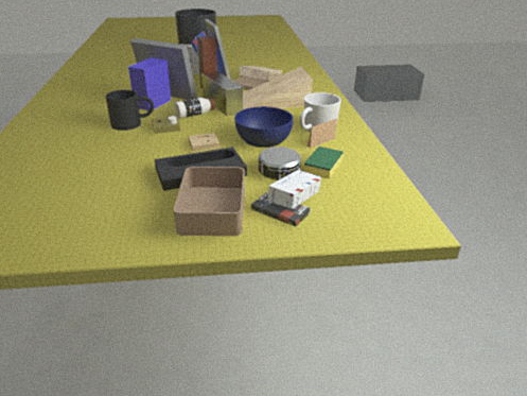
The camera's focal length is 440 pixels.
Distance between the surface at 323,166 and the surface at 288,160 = 7 centimetres
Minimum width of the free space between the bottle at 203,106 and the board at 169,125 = 1 centimetre
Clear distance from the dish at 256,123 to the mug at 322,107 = 2 centimetres
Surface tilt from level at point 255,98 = 22°
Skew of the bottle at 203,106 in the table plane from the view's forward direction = 59°
